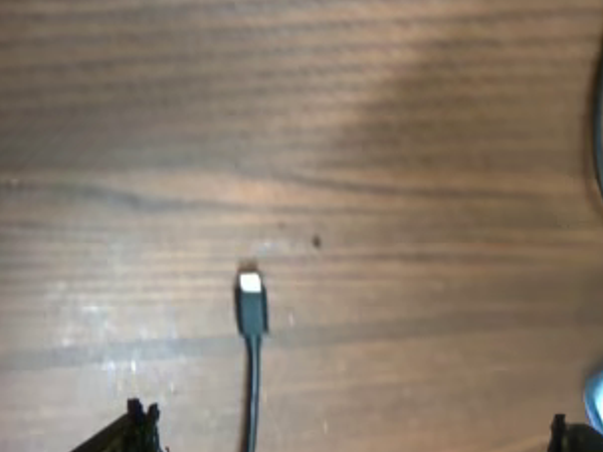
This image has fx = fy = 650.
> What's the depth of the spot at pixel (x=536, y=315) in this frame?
30.9 centimeters
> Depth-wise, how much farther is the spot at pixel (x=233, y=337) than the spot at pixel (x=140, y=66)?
6.0 centimeters
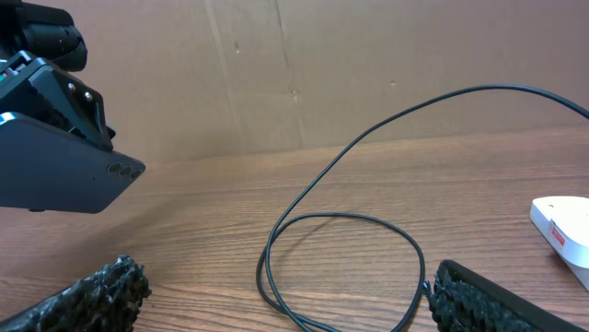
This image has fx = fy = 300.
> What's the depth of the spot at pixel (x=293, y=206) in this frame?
42.5 centimeters
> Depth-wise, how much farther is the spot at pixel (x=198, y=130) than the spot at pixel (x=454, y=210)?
32.6 centimeters
